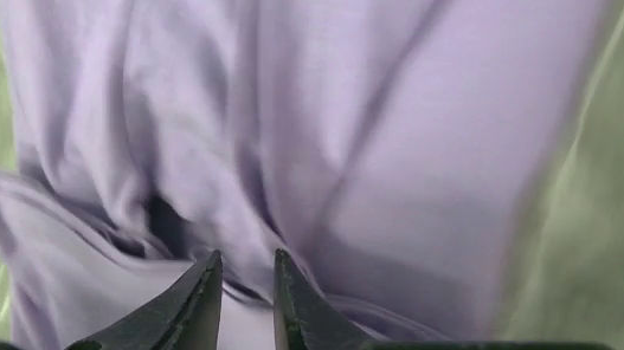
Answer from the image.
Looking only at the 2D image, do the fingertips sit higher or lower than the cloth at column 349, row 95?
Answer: In the 2D image, the fingertips appear lower than the cloth at column 349, row 95.
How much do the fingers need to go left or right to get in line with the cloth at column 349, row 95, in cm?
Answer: Best guess: 3.2 centimetres right.
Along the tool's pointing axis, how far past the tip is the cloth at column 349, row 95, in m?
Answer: Around 0.038 metres to go.
